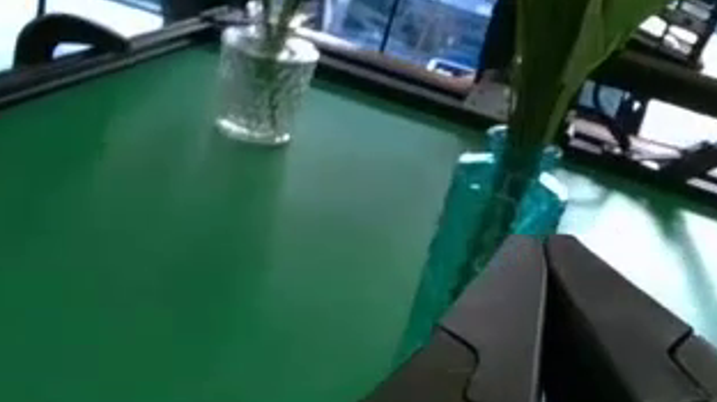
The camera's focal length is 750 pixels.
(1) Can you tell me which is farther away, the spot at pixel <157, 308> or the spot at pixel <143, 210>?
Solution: The spot at pixel <143, 210>.
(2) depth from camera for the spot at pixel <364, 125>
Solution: Roughly 70.7 cm.
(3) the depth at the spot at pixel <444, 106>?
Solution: Roughly 76.8 cm.
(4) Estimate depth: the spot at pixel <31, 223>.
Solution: Roughly 44.8 cm.
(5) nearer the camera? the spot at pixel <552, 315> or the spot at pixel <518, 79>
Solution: The spot at pixel <552, 315>.
